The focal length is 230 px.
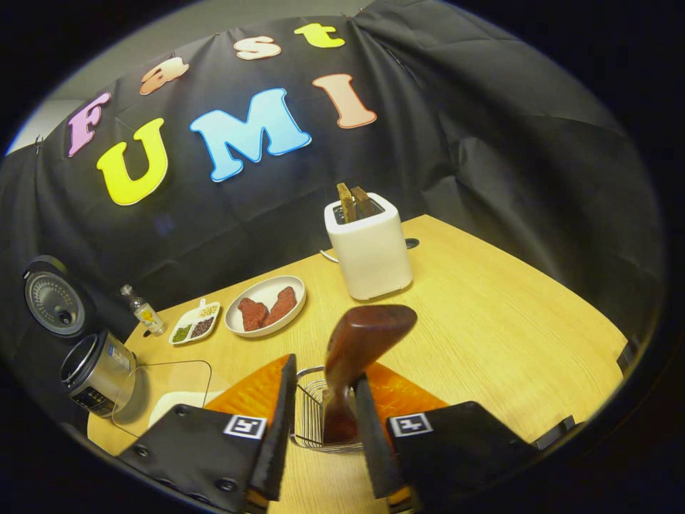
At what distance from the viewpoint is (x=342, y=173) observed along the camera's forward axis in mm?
769

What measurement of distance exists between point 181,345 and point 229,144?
72.3 cm

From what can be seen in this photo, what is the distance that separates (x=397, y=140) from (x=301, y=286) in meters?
0.72

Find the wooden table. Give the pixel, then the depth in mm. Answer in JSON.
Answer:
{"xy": [505, 335], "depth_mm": 232}

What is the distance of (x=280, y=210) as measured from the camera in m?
0.75

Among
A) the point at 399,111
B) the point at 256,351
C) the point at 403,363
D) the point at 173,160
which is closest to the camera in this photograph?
the point at 403,363

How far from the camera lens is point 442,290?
0.36 m

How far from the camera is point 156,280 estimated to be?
2.161ft

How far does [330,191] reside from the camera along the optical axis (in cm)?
78.0

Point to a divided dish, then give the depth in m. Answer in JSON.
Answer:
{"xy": [195, 325], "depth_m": 0.480}

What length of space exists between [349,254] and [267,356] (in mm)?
241

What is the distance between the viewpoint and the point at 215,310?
52.1cm

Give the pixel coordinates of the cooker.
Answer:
(95, 371)

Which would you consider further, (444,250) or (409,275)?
(444,250)

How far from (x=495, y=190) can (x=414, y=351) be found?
69.3cm

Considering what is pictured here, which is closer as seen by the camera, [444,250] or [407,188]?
[444,250]

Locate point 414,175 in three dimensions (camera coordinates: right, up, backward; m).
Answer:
(0.290, 0.365, -0.827)

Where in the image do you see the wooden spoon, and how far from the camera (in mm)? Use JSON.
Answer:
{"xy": [362, 339], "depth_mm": 85}

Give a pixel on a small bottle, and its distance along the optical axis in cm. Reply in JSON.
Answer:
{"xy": [145, 314], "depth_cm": 46.3}

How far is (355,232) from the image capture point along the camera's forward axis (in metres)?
0.34

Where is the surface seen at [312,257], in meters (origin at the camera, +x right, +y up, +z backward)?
(-0.087, -0.001, -0.659)

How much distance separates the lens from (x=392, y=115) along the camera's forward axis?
2.366 ft

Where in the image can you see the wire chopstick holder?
(309, 407)
